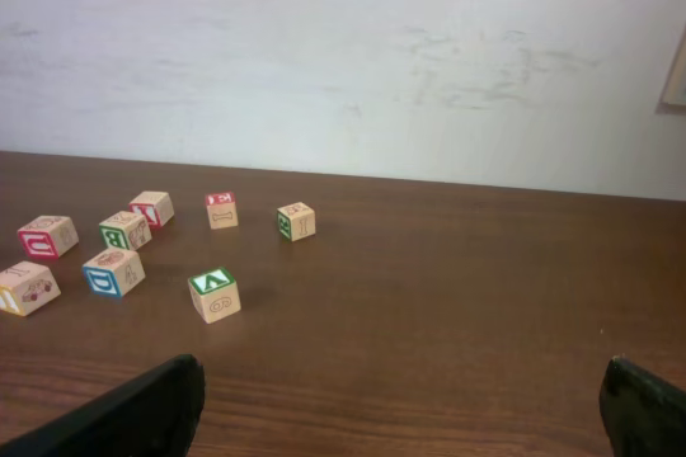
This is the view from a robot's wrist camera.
- How far are the tips of the gripper jaws from the Q-topped wooden cube at (295, 215)? (in centimeters) No need to be exact. Answer in a sentence.
- The distance separating the Q-topped wooden cube at (295, 215) from the fingertips is 38 cm.
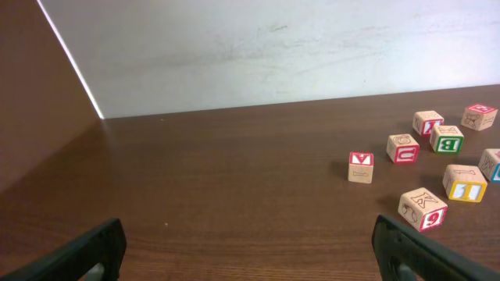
- How far are the tips of the gripper jaws from the red-faced cube at (403, 147)? (in centimeters) No need to be exact. Answer in a sentence.
- The distance separating the red-faced cube at (403, 147) from the fingertips is 34 cm.
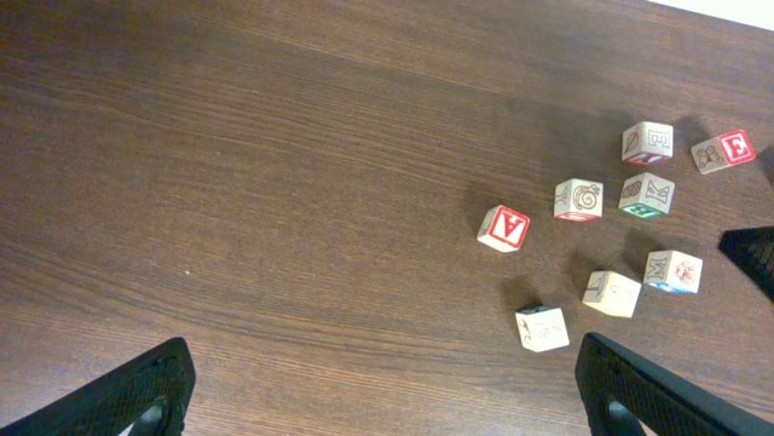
- How far are the tips of the gripper jaws from the red-faced cube at (506, 224)? (in centimeters) No need to be exact. Answer in a sentence.
- The distance separating the red-faced cube at (506, 224) from the fingertips is 26 cm.
